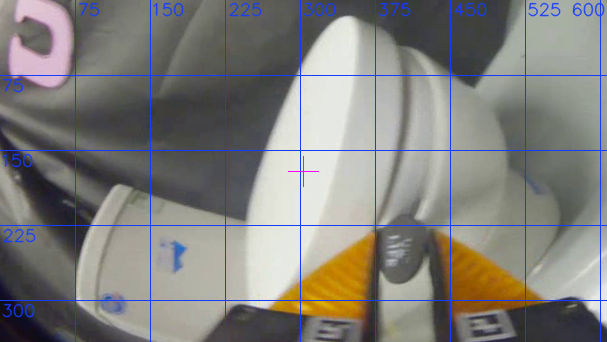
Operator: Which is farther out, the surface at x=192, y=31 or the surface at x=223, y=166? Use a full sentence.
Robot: Of the surface at x=192, y=31 and the surface at x=223, y=166, the camera is farther from the surface at x=223, y=166.
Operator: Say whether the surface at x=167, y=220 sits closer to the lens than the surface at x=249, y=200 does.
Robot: Yes
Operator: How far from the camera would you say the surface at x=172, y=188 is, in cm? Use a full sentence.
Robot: Judging by eye, the surface at x=172, y=188 is 88.0 cm from the camera.
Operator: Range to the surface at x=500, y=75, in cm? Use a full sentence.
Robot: The depth at the surface at x=500, y=75 is 58.5 cm.
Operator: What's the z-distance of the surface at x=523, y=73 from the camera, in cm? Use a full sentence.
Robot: The depth at the surface at x=523, y=73 is 51.7 cm.
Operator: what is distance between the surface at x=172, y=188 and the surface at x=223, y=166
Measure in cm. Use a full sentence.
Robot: Measured point to point, the surface at x=172, y=188 and the surface at x=223, y=166 are 20.7 cm apart.
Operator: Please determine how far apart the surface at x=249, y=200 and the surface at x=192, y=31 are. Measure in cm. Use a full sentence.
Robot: Measured point to point, the surface at x=249, y=200 and the surface at x=192, y=31 are 55.7 cm apart.
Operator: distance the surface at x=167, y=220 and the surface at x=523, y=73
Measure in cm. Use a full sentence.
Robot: A string stretched from the surface at x=167, y=220 to the surface at x=523, y=73 would measure 83.0 cm.
